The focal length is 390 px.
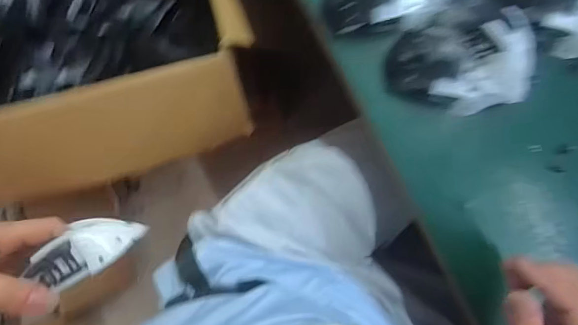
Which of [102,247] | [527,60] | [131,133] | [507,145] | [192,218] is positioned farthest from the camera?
[131,133]

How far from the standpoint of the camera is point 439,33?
1.177 ft

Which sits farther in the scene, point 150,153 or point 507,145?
point 150,153

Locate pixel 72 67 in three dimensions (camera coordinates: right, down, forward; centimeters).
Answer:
(-32.8, -14.5, 59.4)

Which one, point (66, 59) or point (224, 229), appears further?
point (66, 59)

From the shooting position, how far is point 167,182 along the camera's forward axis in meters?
1.046

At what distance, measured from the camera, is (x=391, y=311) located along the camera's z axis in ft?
1.512

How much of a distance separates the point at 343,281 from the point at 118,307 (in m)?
0.859

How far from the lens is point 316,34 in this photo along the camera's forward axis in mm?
389

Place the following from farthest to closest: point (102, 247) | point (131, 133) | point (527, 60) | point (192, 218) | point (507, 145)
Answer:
point (131, 133) > point (192, 218) > point (507, 145) > point (527, 60) > point (102, 247)

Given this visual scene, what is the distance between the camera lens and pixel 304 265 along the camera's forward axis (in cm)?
42.9

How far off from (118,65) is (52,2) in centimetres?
12.8

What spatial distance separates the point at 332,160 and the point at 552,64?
247 mm

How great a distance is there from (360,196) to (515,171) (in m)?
0.170

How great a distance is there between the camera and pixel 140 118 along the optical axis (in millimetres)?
557

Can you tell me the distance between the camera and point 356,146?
0.428m

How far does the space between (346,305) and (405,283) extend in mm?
119

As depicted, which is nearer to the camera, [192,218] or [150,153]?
[192,218]

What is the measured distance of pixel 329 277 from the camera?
43.0 centimetres

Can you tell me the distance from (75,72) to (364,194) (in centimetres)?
47.1

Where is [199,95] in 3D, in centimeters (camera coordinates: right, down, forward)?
(-12.1, -9.1, 52.6)

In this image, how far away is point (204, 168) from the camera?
1041mm

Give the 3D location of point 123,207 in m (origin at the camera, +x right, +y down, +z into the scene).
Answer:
(-0.441, 0.120, 1.056)
